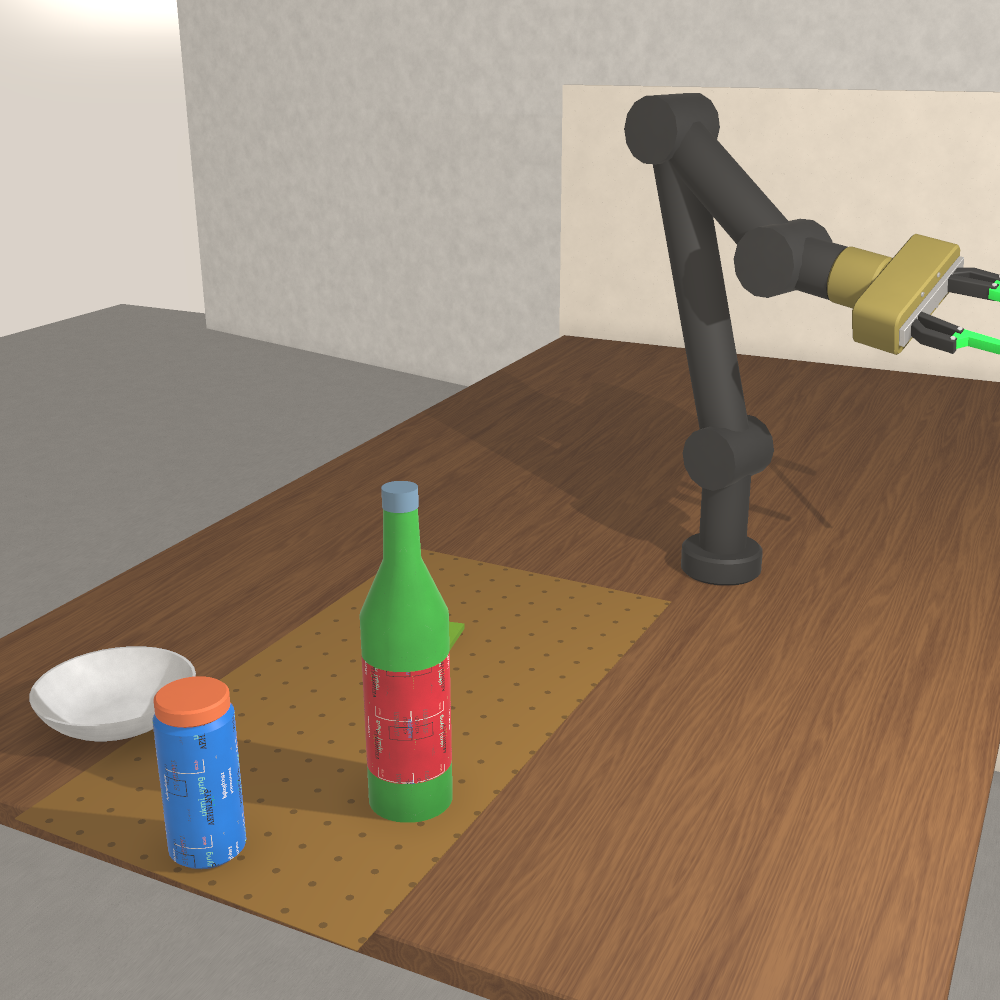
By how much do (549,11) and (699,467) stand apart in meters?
3.693

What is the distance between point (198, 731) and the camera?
976 millimetres

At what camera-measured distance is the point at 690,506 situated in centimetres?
179.5

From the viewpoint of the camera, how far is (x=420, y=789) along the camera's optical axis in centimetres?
107.4

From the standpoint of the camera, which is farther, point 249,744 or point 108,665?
point 108,665

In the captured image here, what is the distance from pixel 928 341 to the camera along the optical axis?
4.095 feet

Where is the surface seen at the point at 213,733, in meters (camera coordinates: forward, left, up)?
(0.981, 0.228, -0.186)

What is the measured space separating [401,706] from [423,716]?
0.072 feet

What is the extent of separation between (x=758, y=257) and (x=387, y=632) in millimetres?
632

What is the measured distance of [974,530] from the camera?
170.5cm

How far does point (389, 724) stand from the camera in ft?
3.448

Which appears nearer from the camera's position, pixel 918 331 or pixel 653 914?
pixel 653 914

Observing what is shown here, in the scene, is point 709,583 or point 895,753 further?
point 709,583

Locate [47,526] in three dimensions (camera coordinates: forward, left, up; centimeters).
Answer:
(400.7, 147.1, -8.6)

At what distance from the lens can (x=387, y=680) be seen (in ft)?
3.398

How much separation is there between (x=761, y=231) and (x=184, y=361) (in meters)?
4.984

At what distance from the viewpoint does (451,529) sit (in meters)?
1.717
